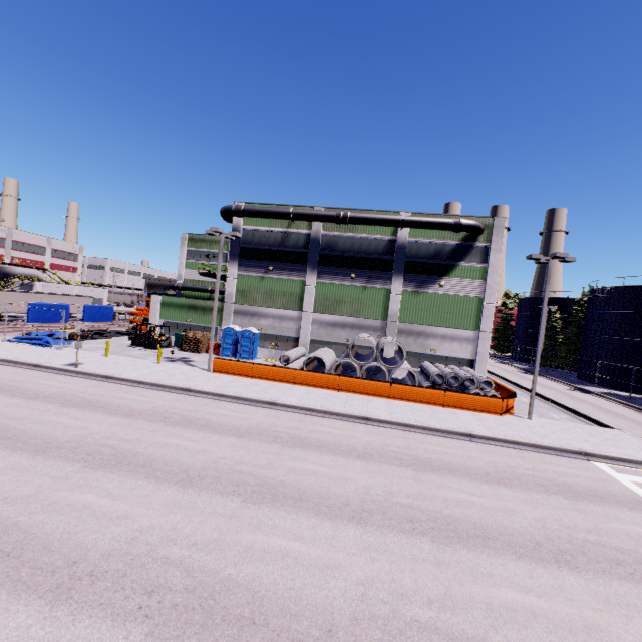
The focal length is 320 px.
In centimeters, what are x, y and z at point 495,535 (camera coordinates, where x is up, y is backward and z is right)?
(-567, -849, 460)

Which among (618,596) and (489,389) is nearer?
(618,596)

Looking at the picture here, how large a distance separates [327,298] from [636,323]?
35530mm

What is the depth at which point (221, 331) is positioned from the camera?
105 ft

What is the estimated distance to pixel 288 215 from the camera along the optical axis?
96.0 ft

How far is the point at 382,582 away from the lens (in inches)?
259

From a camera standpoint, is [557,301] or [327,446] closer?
[327,446]

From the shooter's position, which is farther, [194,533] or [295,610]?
[194,533]

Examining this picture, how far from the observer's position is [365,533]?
26.3ft

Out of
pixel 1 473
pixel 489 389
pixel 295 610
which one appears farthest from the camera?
pixel 489 389

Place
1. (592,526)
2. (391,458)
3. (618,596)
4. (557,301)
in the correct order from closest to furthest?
(618,596)
(592,526)
(391,458)
(557,301)

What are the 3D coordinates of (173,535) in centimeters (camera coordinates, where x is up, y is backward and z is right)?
(-482, -722, -333)

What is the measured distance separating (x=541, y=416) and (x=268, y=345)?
22680mm

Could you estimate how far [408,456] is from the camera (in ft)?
42.0

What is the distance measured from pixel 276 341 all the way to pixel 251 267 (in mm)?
7723

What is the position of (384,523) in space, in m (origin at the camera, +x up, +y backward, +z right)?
(-5.34, -8.48, 1.68)

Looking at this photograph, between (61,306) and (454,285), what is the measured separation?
125 feet

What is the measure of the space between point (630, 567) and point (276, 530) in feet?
28.5

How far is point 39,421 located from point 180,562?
982 cm

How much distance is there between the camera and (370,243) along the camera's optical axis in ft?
98.1

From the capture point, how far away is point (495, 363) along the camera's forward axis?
5350 cm

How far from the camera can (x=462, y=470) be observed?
12.1 metres

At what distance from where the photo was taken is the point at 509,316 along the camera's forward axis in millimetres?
70562
